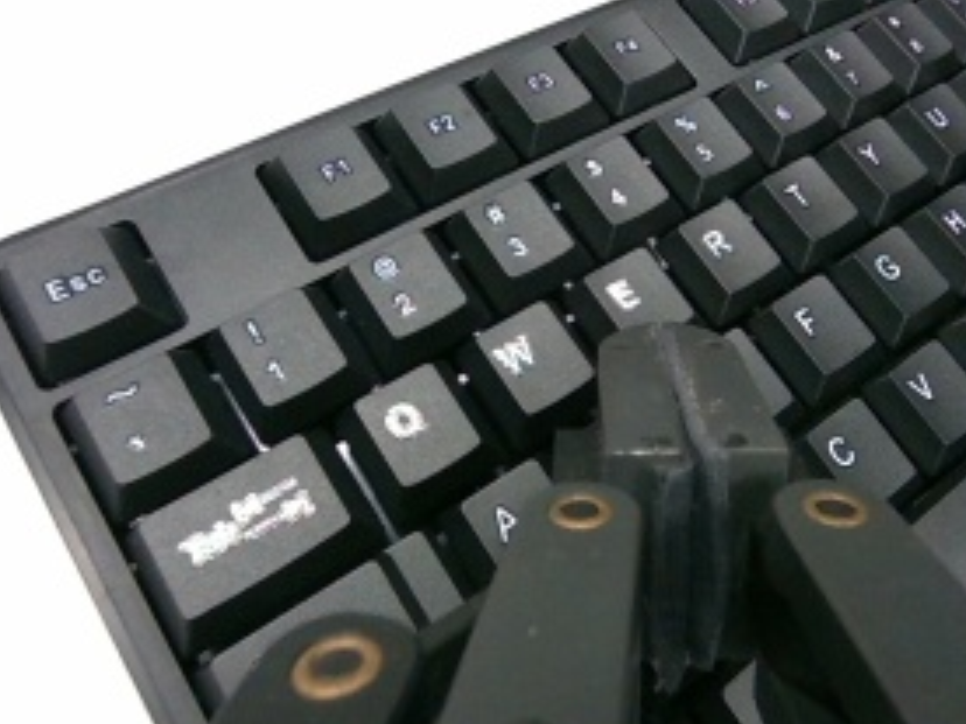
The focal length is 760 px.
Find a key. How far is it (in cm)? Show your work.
Location: (85, 299)
Endpoints: (53, 236), (114, 358)
Span in the image = √((114 - 53)² + (358 - 236)²) = 136 px
Real span ≈ 1.9 cm
Depth = focal length × real span / span in the image = 760 × 1.9 / 136 = 10.6 cm
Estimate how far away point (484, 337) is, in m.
0.11
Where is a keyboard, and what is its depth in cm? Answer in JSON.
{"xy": [225, 267], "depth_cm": 11.0}
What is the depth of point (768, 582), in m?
0.07
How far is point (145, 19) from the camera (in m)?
0.15
